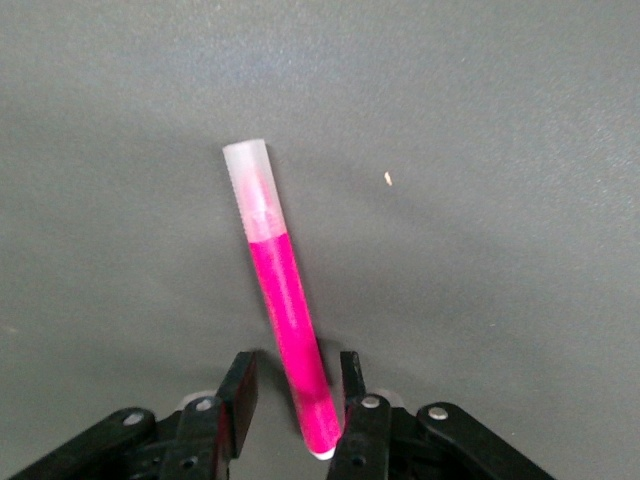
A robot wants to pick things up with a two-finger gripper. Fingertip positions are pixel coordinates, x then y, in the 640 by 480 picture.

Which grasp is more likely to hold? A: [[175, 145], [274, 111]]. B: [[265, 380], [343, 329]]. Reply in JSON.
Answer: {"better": "B", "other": "slips"}

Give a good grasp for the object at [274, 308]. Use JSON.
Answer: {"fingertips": [[247, 315], [335, 296]]}

